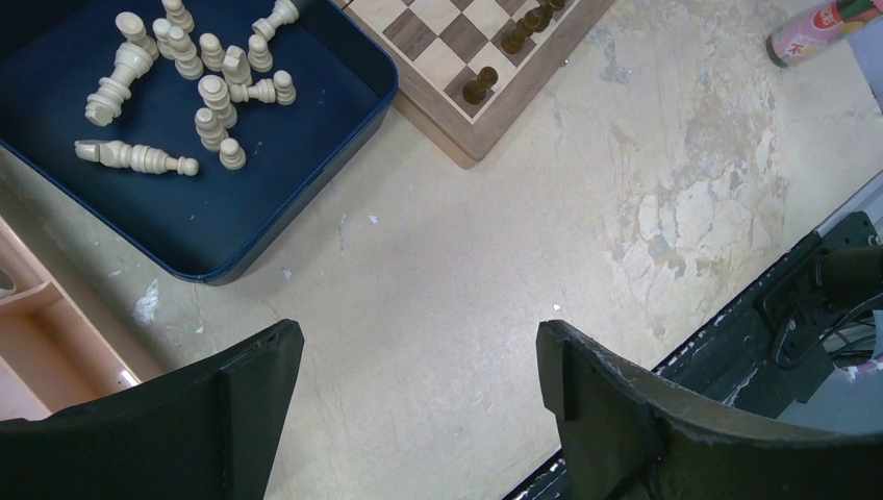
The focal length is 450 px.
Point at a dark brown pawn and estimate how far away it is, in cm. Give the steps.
Position in the image: (476, 88)
Edges: (465, 100), (495, 71)
Apparent size = sqrt((495 - 465)**2 + (100 - 71)**2) = 42 px
Actual size ~ 3.1 cm
Depth = focal length * actual size / apparent size = 450 * 3.1 / 42 = 33.2 cm
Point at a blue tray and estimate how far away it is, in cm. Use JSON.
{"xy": [200, 221], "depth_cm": 28.9}
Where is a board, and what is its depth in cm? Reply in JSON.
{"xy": [439, 35], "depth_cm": 33.4}
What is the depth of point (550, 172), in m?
0.38
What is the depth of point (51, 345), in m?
0.24
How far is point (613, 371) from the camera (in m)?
0.10
